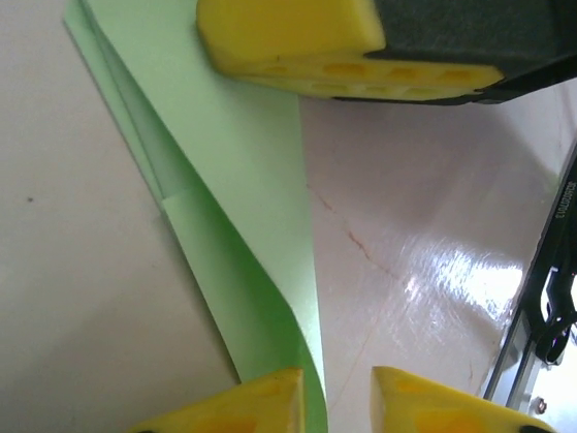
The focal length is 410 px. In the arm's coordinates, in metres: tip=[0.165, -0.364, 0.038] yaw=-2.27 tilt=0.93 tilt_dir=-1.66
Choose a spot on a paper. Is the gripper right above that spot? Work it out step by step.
Paper: pixel (214, 141)
Going straight down, the gripper lands at: (275, 368)
Error right in the picture ≈ -0.019 m
Error up in the picture ≈ 0.058 m
Picture right, in the arm's axes = (cos(yaw), sin(yaw)) = (cos(-2.27), sin(-2.27)) = (-0.644, -0.765)
Picture up, in the arm's axes = (-sin(yaw), cos(yaw)) = (0.765, -0.644)
Move = error right * picture right + error up * picture up = -0.019 * (-0.644, -0.765) + 0.058 * (0.765, -0.644) = (0.057, -0.023) m
Goal = tip + move = (0.165, -0.364) + (0.057, -0.023) = (0.222, -0.387) m
Length of the move = sqrt(0.057^2 + (-0.023)^2) = 0.061 m
Lined up (within 0.02 m)? 0.061 >= 0.02, so no
